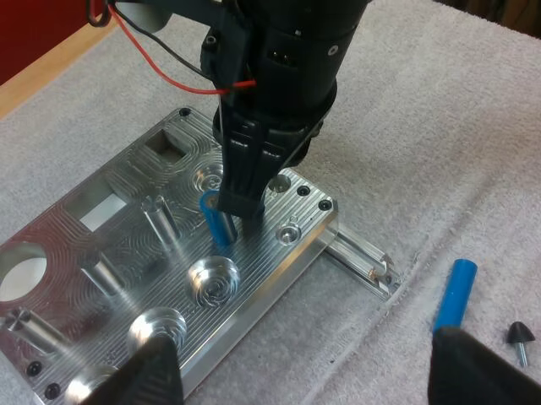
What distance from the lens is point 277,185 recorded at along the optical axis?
412mm

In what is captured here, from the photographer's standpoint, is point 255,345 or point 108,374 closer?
point 108,374

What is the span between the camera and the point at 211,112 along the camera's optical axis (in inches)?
21.34

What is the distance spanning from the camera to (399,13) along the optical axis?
0.602 meters

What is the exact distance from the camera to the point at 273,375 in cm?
38.6

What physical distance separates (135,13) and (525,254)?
0.343 metres

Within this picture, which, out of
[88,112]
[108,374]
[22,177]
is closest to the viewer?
[108,374]

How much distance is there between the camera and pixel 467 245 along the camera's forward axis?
431 mm

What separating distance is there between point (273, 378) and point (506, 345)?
174mm

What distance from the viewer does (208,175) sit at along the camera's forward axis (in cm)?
42.4

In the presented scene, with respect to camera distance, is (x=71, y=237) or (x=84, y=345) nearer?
(x=84, y=345)

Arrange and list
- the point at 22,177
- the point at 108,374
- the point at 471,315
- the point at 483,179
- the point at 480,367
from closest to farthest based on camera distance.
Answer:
1. the point at 480,367
2. the point at 108,374
3. the point at 471,315
4. the point at 483,179
5. the point at 22,177

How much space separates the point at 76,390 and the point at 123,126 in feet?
0.963

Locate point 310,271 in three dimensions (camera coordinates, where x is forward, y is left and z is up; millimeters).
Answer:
(431, -25, -50)

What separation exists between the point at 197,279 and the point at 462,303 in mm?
199

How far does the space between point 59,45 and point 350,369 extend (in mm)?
517

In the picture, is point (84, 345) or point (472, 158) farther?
point (472, 158)

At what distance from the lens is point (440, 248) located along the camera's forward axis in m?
0.431

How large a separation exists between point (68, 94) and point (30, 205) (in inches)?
5.92

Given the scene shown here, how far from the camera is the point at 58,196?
0.499 metres

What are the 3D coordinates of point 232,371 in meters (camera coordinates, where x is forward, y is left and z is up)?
(0.390, 0.037, -0.121)

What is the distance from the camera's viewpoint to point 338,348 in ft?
1.290

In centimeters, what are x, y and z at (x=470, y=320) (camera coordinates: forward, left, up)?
(39.6, -14.4, -8.3)
